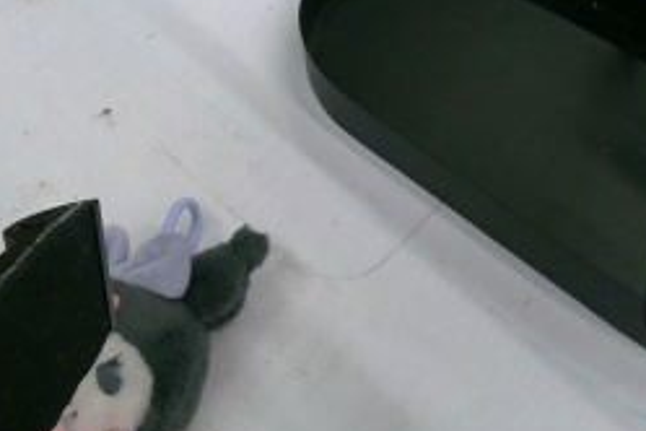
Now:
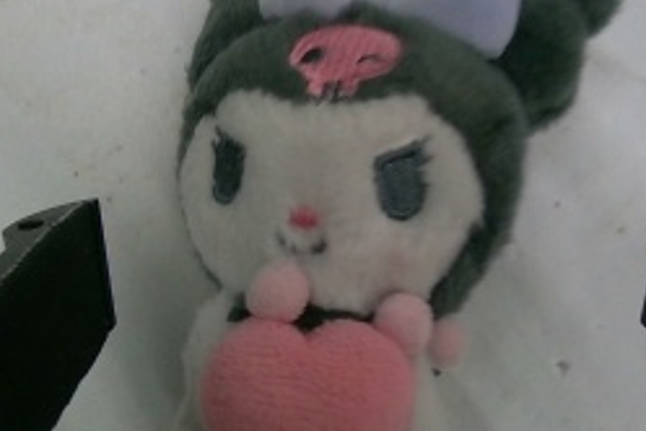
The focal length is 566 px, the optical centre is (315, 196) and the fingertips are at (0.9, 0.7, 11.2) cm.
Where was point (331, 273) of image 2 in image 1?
[80, 425]
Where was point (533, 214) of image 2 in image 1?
[253, 369]
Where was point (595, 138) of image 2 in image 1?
[292, 316]
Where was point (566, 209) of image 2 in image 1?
[273, 363]
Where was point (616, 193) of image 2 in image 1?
[303, 350]
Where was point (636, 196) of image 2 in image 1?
[315, 350]
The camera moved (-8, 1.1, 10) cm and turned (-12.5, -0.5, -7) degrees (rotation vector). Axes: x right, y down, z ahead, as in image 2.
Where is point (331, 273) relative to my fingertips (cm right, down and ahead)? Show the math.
In image 1: (80, 425)
Lens distortion: small
Corrected for the turn = (80, 425) rotated by (12.5, 0.5, 7) degrees = (81, 263)
Parallax in x = 81 - 331 = -250 px
Pixels from centre = 81 - 315 = -234 px
Depth = (focal length · move right - pixels from centre · move ahead) / parallax = (566 · (-8) - (-234) · 10) / (-250) = (-4528 - (-2340)) / (-250) = -2188 / (-250) = 8.8 cm
Right of the camera = (x - centre x) · depth / focal length = (331 - 315) · 8.8 / 566 = 0.2 cm
Down from the camera = (y - centre y) · depth / focal length = (273 - 196) · 8.8 / 566 = 1.2 cm
From the fingertips = (right, down, depth) - fingertips = (0.2, 1.2, 8.8) - (0.9, 0.7, 11.2) = (-0.7, 0.5, -2.4) cm
Between the fingers? maybe
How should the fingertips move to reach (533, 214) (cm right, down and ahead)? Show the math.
In image 1: (253, 369)
Lens distortion: small
Corrected for the turn = (253, 369) rotated by (12.5, 0.5, 7) degrees = (248, 233)
Parallax in x = 248 - 533 = -285 px
Pixels from centre = 248 - 315 = -67 px
Depth = (focal length · move right - pixels from centre · move ahead) / parallax = (566 · (-8) - (-67) · 10) / (-285) = (-4528 - (-670)) / (-285) = -3858 / (-285) = 13.5 cm
Right of the camera = (x - centre x) · depth / focal length = (533 - 315) · 13.5 / 566 = 5.2 cm
Down from the camera = (y - centre y) · depth / focal length = (214 - 196) · 13.5 / 566 = 0.4 cm
From the fingertips = (right, down, depth) - fingertips = (5.2, 0.4, 13.5) - (0.9, 0.7, 11.2) = (4.3, -0.3, 2.3) cm
Between the fingers? no
